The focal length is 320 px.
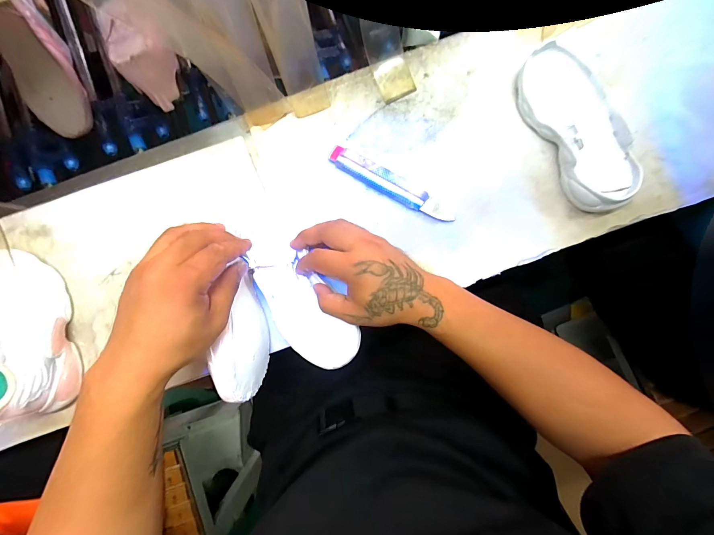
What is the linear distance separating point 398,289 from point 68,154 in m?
0.51

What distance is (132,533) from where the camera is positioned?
0.848 feet

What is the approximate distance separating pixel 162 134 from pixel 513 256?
50.4cm

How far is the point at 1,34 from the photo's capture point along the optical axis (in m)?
0.40

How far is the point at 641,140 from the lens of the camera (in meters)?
0.38

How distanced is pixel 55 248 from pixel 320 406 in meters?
0.40

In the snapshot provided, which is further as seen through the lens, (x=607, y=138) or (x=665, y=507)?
(x=607, y=138)

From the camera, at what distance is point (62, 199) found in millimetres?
402

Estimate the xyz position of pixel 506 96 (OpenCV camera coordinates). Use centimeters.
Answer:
(18.3, -20.9, 38.9)

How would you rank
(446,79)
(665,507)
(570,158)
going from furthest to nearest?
(446,79), (570,158), (665,507)

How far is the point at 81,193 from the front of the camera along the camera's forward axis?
401 millimetres

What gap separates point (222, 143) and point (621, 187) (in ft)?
1.54

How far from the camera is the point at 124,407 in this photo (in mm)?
241

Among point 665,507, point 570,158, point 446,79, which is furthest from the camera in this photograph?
point 446,79

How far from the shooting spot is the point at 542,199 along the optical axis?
0.38m

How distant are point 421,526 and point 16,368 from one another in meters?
0.43

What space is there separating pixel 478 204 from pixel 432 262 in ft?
0.29

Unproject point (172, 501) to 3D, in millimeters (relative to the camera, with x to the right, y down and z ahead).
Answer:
(-361, 457, 621)

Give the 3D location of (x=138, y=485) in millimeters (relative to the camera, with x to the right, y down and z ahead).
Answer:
(-178, 178, 259)

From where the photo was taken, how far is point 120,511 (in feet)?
0.82

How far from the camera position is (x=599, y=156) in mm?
357

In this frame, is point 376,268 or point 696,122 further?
point 696,122

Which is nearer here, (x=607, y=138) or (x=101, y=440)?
(x=101, y=440)
